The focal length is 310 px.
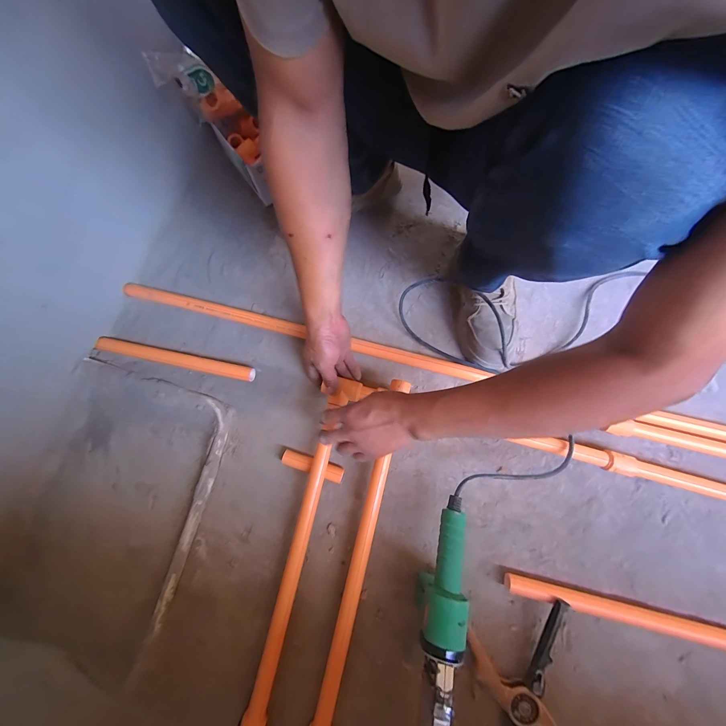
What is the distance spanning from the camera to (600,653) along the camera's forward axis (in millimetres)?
463

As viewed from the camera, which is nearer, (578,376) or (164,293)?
(578,376)

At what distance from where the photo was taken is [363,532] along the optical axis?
47.6 cm

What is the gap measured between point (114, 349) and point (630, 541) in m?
0.988

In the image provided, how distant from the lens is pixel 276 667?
44.5cm

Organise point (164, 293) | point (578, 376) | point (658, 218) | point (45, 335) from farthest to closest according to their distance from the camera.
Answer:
point (164, 293)
point (45, 335)
point (578, 376)
point (658, 218)

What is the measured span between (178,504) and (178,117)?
777mm

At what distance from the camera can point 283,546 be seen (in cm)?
51.1

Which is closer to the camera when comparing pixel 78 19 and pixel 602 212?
pixel 602 212

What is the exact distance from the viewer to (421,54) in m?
0.228

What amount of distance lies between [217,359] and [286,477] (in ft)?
0.869

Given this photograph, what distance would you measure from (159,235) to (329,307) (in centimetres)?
48.1

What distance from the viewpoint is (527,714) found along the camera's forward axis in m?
0.423

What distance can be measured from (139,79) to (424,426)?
0.791 meters

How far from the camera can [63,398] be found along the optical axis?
54.8cm

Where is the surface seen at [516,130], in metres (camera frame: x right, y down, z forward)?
(0.098, -0.148, 0.194)

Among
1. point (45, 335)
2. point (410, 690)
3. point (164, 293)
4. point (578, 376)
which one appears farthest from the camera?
point (164, 293)

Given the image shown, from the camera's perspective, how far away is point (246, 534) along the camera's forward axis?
20.32 inches

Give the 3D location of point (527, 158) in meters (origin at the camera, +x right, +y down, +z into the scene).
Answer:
(0.102, -0.127, 0.190)

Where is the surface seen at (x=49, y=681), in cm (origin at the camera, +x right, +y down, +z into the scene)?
(-45.8, 46.6, 44.6)

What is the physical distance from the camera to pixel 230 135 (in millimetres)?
657

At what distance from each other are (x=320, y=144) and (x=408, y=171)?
1.196 feet

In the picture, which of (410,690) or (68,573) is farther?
(68,573)
